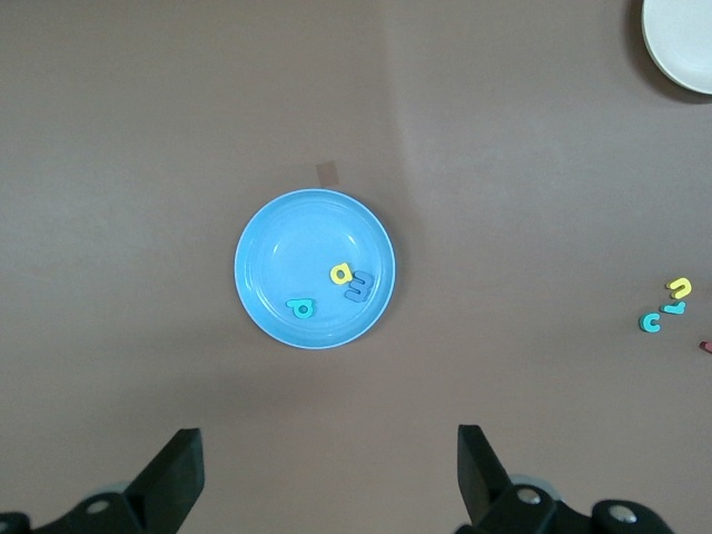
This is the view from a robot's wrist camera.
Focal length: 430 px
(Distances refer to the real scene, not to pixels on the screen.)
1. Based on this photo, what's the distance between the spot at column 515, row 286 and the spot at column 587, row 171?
17.0cm
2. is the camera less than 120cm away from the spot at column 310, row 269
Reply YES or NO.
YES.
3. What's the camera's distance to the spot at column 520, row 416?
It's 56.9cm away.
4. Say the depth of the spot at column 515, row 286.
The spot at column 515, row 286 sits about 55.4cm away.
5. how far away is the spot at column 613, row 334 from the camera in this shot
55.8cm or so.
